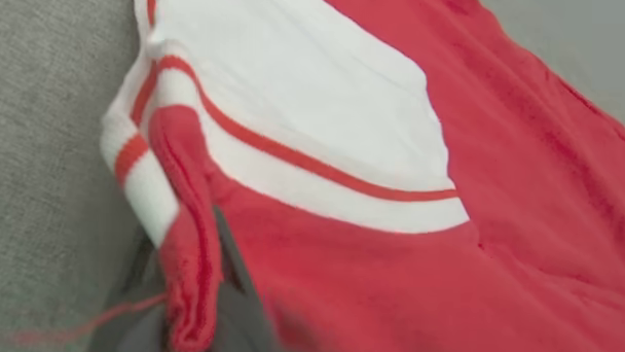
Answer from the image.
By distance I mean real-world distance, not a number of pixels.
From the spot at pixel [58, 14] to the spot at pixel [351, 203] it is 0.117 metres.
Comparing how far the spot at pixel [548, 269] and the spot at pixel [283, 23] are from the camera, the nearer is the spot at pixel [283, 23].
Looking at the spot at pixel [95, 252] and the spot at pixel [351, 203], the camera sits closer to the spot at pixel [95, 252].
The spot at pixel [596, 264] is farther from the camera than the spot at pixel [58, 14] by 0.145 metres.
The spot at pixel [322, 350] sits 0.162 metres from the camera.
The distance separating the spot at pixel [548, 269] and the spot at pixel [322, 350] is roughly 0.149 metres.
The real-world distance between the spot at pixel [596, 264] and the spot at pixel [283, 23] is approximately 0.207 metres.
